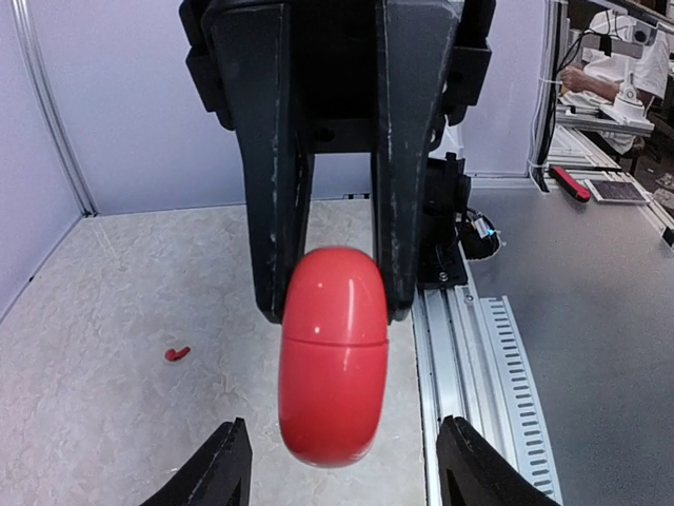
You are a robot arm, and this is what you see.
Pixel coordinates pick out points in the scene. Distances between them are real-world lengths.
dist the point at <125, 421> to the point at <359, 266>:
0.419 m
greater camera distance (the point at <212, 228>, the point at <244, 318>):
The point at <212, 228>
the point at <96, 36> depth:
0.534 m
distance from the point at <96, 36> to the point at <213, 351>:
0.642 m
estimated depth of the point at <213, 351>:
0.426 m
the point at <157, 435> observed depth:
0.336 m
